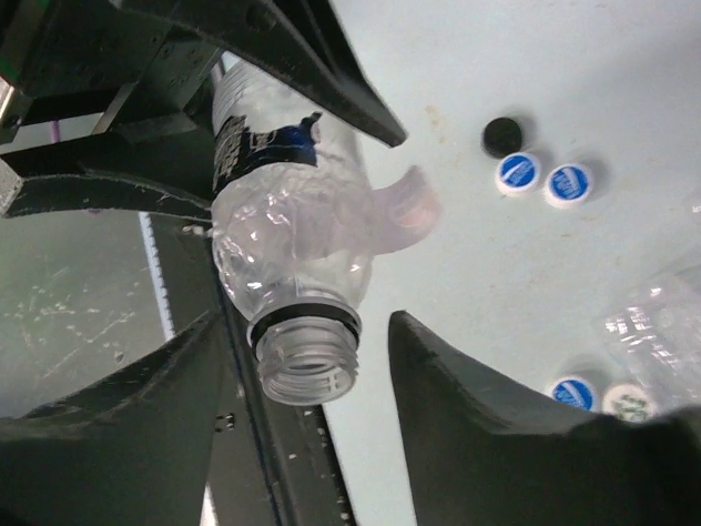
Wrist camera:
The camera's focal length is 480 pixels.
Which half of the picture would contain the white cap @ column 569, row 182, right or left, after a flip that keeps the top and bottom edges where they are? left
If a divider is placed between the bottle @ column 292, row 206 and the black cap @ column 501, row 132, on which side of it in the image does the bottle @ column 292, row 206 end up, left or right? left
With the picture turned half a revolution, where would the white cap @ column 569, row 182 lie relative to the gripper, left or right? left
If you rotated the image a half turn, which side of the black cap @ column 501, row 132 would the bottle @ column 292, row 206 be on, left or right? right
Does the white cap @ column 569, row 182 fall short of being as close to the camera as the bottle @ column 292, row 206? yes
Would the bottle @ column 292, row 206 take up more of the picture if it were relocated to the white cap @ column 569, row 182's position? no
